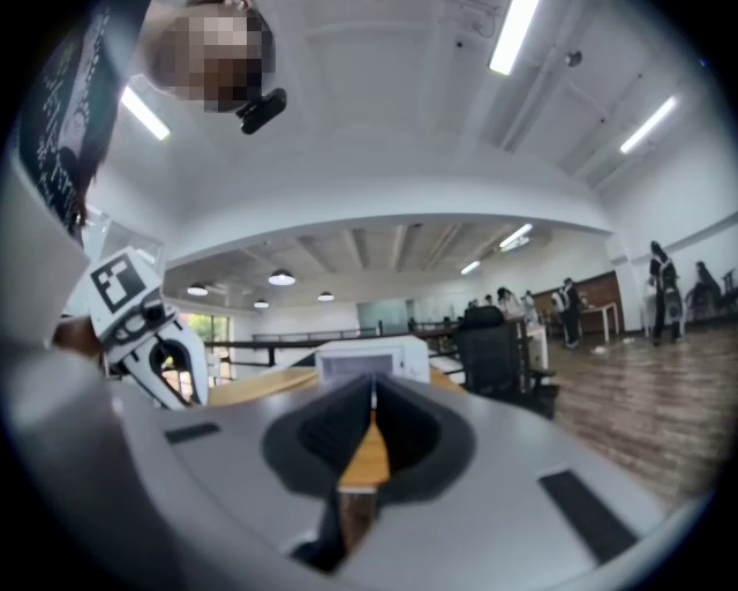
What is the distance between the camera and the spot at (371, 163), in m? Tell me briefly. 1.86 m from the camera.
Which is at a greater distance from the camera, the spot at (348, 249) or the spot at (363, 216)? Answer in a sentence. I'd go with the spot at (348, 249).
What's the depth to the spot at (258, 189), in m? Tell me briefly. About 1.86 m from the camera.
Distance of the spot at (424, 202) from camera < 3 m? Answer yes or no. yes
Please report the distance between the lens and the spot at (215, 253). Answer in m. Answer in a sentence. The spot at (215, 253) sits about 1.84 m away.
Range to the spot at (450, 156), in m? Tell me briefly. Estimated at 1.87 m.
